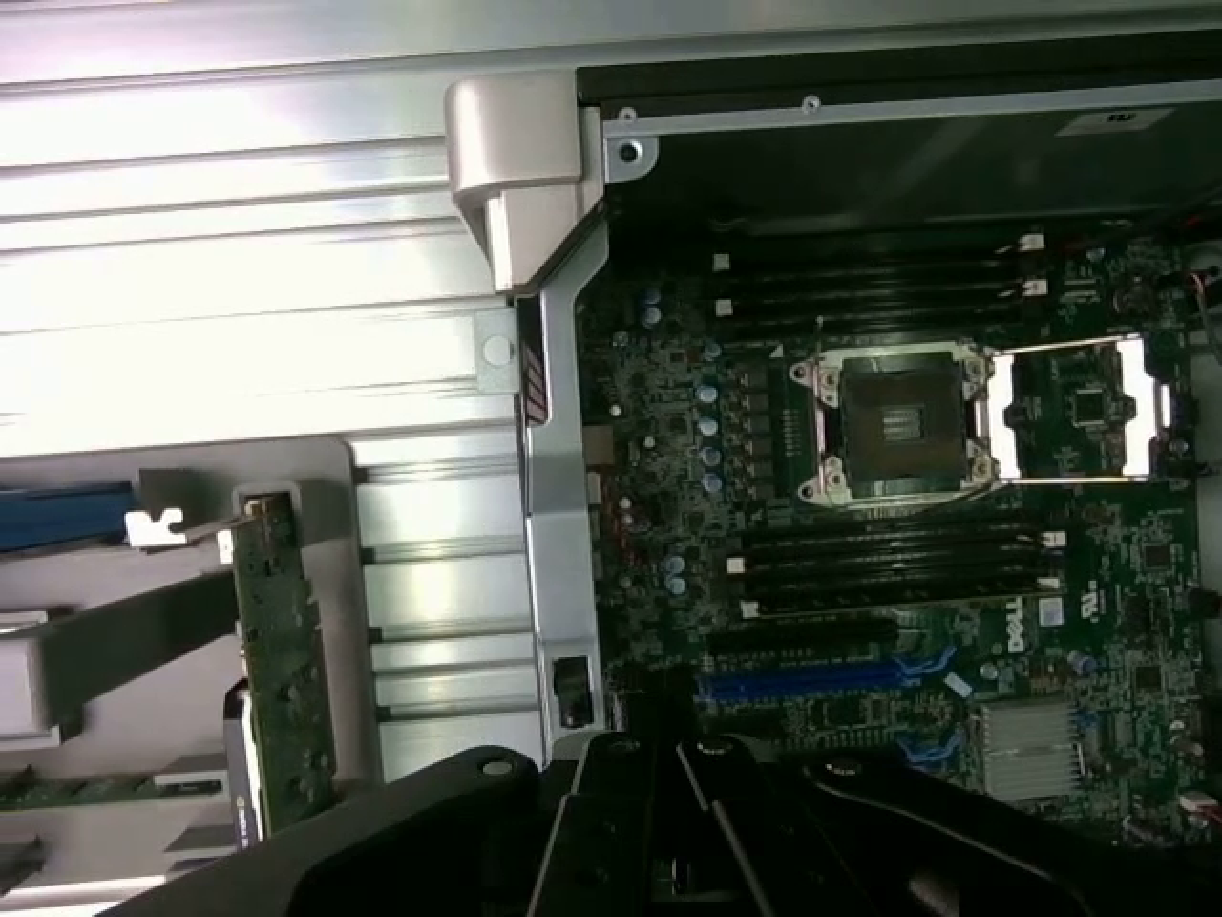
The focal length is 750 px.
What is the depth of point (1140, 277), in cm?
35.1
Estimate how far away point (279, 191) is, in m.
0.365
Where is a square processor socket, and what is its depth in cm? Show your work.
Position in the image: (902, 415)
Endpoints: (813, 429), (983, 419)
Size in pixels = sqrt((983 - 813)^2 + (429 - 419)^2) = 170 px
Real size ≈ 8.0 cm
Depth = focal length * real size / size in pixels = 750 * 8.0 / 170 = 35.3 cm
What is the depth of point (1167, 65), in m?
0.205
